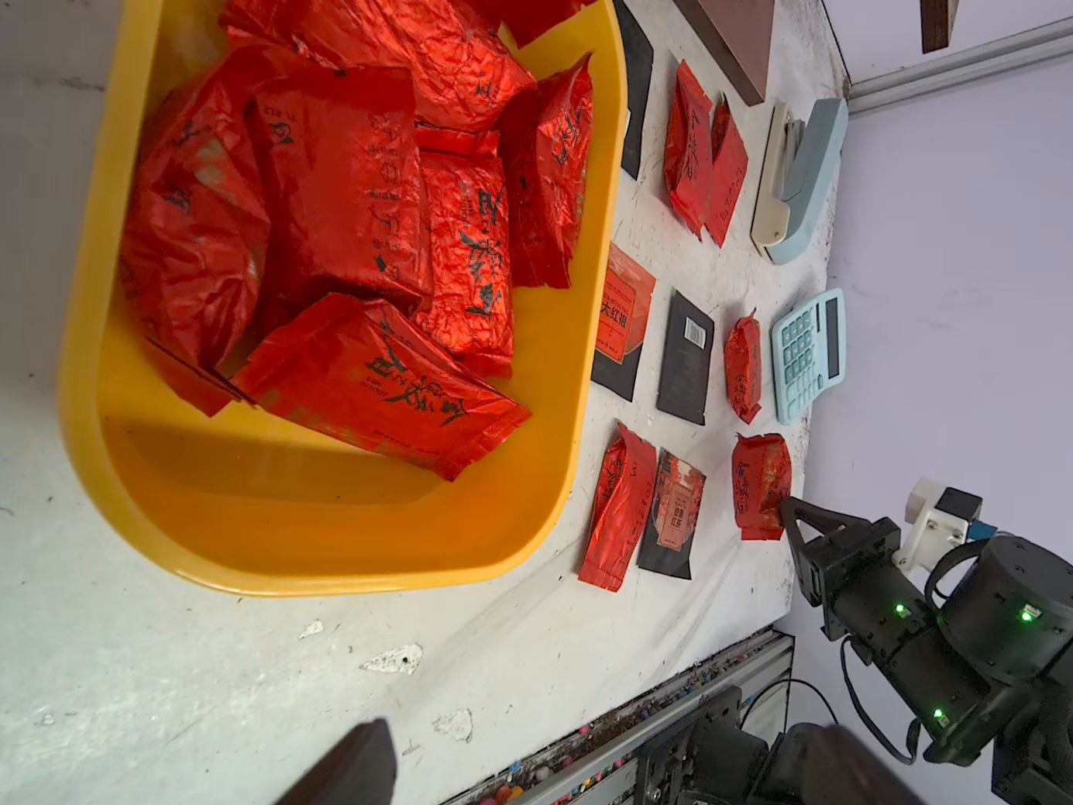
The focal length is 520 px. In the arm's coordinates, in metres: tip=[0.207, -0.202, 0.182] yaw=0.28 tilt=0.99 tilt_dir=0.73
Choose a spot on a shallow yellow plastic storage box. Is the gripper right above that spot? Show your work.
Shallow yellow plastic storage box: pixel (259, 508)
Going straight down, the gripper lands at: (244, 580)
Error right in the picture ≈ 0.003 m
Error up in the picture ≈ 0.026 m
Picture right, in the arm's axes = (cos(yaw), sin(yaw)) = (cos(0.28), sin(0.28)) = (0.961, 0.276)
Picture up, in the arm's axes = (-sin(yaw), cos(yaw)) = (-0.276, 0.961)
Move = error right × picture right + error up × picture up = 0.003 × (0.961, 0.276) + 0.026 × (-0.276, 0.961) = (-0.004, 0.026) m
Goal = tip + move = (0.207, -0.202) + (-0.004, 0.026) = (0.203, -0.176) m
Length of the move = √((-0.004)² + 0.026²) = 0.026 m
Lined up (within 0.02 m)? 0.026 ≥ 0.02, so no
